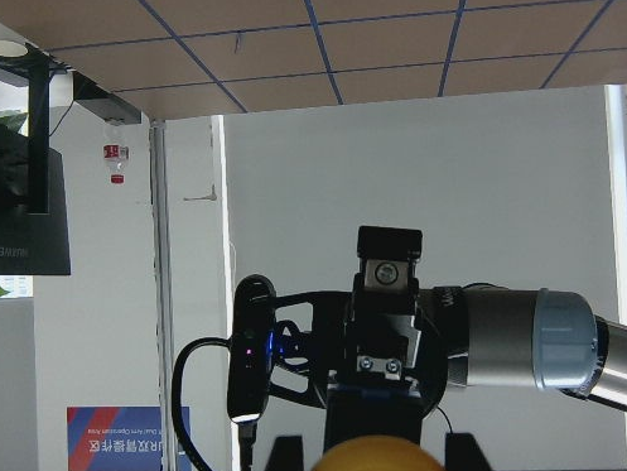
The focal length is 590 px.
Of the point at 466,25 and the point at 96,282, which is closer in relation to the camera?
the point at 466,25

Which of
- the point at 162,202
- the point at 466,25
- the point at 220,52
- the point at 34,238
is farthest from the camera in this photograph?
the point at 162,202

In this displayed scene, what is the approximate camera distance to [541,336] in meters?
0.419

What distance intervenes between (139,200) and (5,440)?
1.298 m

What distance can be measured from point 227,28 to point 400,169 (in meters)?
1.575

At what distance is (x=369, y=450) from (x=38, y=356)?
2.862m

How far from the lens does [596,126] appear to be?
2.355 metres

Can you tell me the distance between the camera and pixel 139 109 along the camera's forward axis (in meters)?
1.427

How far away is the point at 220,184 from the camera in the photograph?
259.6 cm

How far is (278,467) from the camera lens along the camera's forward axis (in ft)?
0.449

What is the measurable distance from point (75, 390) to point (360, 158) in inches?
64.14

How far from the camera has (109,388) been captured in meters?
2.601

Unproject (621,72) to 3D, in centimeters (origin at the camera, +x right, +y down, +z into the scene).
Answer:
(68.3, -36.1, 129.6)

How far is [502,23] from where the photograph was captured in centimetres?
101.6

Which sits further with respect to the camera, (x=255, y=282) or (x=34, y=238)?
(x=34, y=238)

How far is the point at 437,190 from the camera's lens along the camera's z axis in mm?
2449

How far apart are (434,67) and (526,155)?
133.2cm

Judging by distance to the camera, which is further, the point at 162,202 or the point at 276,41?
the point at 162,202

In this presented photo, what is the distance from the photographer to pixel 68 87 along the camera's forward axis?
1365 millimetres

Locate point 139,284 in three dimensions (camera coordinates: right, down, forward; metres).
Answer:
(-0.767, 0.218, 2.603)

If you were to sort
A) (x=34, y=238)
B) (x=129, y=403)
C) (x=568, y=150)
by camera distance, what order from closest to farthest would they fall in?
(x=34, y=238), (x=568, y=150), (x=129, y=403)

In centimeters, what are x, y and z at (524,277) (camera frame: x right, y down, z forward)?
(86.0, 17.0, 237.2)

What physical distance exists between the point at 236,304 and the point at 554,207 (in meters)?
2.256
